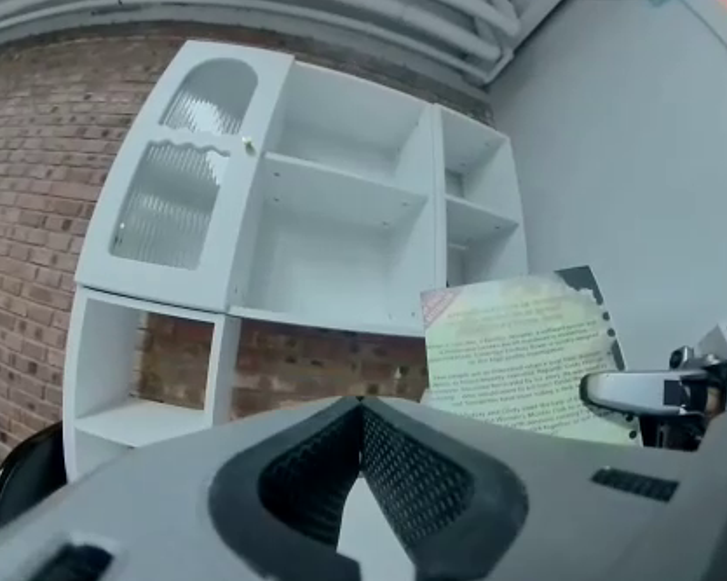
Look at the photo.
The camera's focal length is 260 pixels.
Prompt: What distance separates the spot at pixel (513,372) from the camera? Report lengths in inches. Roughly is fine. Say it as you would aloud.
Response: Eight inches.

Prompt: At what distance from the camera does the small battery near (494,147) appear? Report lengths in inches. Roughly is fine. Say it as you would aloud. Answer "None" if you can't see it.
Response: None

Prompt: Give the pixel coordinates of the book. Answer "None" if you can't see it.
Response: (516,358)

